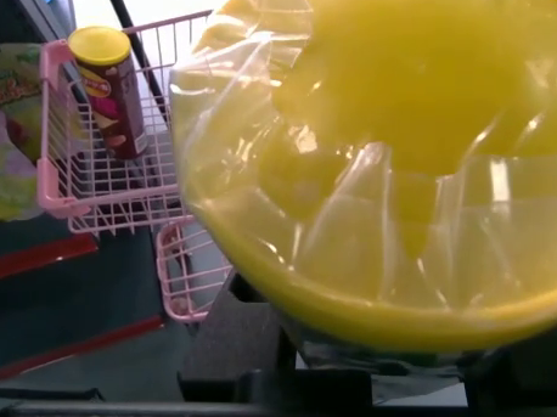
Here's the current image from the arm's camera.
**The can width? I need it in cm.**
6.9 cm

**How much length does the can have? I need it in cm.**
20.6 cm

